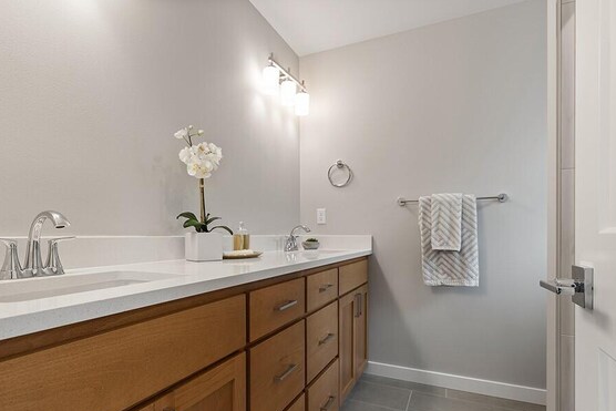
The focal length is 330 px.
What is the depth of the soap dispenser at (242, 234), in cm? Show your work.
Edge pixels: (241, 221), (241, 250)
Real size ~ 14.4 cm
Size in pixels = 250 - 221 = 29 px
Depth = focal length * real size / size in pixels = 330 * 14.4 / 29 = 163.9 cm
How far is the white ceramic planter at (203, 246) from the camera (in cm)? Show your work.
Edge pixels: (184, 246), (223, 247)
Real size ~ 15.5 cm
Size in pixels = sqrt((223 - 184)**2 + (247 - 246)**2) = 39 px
Depth = focal length * real size / size in pixels = 330 * 15.5 / 39 = 131.2 cm
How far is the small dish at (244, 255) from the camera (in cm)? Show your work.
Edge pixels: (222, 256), (262, 253)
Real size ~ 18.2 cm
Size in pixels = sqrt((262 - 222)**2 + (256 - 253)**2) = 40 px
Depth = focal length * real size / size in pixels = 330 * 18.2 / 40 = 150.2 cm
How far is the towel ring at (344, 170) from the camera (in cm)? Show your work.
Edge pixels: (339, 159), (339, 188)
Real size ~ 20.8 cm
Size in pixels = 188 - 159 = 29 px
Depth = focal length * real size / size in pixels = 330 * 20.8 / 29 = 236.7 cm
